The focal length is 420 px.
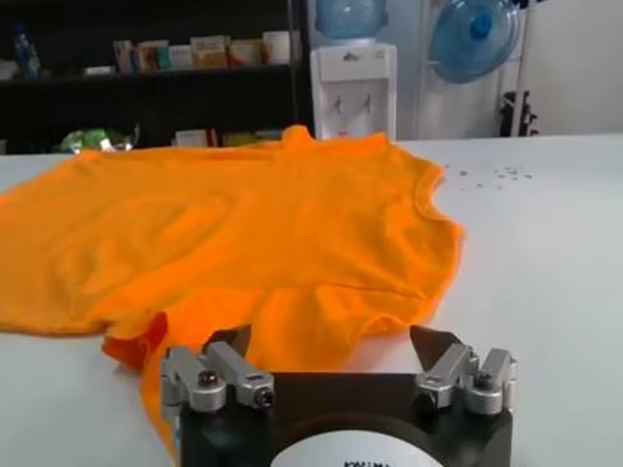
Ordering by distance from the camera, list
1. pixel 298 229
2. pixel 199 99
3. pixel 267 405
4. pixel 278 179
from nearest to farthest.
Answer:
1. pixel 267 405
2. pixel 298 229
3. pixel 278 179
4. pixel 199 99

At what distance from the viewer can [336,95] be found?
4.936 ft

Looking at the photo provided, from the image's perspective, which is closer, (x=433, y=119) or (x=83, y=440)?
(x=83, y=440)

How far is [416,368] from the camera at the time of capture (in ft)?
0.736

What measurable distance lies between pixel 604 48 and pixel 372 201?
1.806 m

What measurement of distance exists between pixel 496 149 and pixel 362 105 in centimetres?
102.9

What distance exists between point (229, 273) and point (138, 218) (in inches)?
6.43

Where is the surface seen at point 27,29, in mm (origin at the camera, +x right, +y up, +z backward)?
(-1315, 941, -1910)

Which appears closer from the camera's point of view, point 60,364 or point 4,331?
point 60,364

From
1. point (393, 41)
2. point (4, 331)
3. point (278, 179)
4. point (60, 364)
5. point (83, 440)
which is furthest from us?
point (393, 41)

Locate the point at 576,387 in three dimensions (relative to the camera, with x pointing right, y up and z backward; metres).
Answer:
(0.132, -0.077, -0.204)

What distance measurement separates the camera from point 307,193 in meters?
0.463

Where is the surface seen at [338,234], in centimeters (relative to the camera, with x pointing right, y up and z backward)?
(2.4, -0.1, -36.9)

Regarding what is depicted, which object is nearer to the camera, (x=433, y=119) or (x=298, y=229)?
(x=298, y=229)

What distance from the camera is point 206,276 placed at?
12.76 inches

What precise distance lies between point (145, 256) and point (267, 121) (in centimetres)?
166.2

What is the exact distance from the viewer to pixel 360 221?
15.16 inches

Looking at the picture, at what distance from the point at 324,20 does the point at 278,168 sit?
1.182 metres

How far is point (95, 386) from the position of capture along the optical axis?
229 mm

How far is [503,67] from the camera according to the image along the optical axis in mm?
1710

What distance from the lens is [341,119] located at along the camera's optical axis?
1555mm

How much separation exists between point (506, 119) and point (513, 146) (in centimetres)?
133.6

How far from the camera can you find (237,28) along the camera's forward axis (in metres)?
1.784
